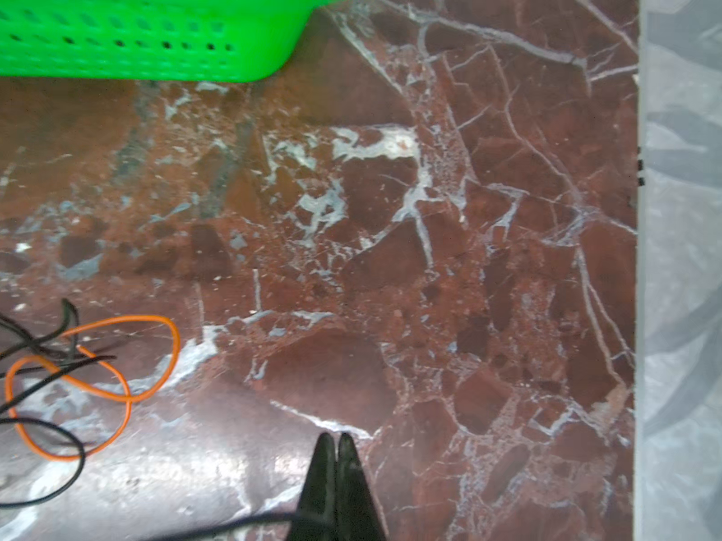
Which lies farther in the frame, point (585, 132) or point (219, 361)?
point (585, 132)

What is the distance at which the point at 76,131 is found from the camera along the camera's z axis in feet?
0.425

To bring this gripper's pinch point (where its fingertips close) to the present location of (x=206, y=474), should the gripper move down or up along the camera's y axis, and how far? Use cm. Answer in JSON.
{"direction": "down", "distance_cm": 4.2}

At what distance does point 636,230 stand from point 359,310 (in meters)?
0.200

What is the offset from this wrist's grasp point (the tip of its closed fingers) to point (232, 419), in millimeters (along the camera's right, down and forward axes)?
(-54, 19, 53)

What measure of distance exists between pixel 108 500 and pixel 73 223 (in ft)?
0.397

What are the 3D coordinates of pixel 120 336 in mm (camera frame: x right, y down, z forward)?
(-113, 29, 132)

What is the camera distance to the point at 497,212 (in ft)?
0.640

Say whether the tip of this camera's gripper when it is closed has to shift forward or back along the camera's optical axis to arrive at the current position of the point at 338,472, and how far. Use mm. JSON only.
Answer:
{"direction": "back", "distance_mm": 19}

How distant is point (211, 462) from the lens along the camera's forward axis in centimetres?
14.2

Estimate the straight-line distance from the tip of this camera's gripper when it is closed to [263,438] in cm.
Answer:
7.5

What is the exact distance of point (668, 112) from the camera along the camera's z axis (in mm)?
283

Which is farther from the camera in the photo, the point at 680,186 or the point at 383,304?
the point at 680,186

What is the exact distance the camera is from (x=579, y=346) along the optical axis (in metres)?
0.209

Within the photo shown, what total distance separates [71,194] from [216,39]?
0.317 feet

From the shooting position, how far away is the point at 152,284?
0.450ft

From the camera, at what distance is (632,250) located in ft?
0.737

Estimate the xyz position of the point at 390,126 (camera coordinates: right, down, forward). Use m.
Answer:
(0.015, -0.076, 0.176)

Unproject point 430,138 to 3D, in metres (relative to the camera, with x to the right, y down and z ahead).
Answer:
(0.039, -0.072, 0.183)

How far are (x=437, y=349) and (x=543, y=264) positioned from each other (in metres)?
0.087

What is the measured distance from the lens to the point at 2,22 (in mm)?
82

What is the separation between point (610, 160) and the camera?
0.222 meters

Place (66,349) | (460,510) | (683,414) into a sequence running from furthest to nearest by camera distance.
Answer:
(683,414), (460,510), (66,349)

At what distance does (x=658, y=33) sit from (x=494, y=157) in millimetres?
238

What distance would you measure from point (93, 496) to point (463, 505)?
0.627 feet

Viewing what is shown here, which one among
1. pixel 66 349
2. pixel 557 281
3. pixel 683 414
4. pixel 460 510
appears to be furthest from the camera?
pixel 683 414

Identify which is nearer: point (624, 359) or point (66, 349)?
point (66, 349)
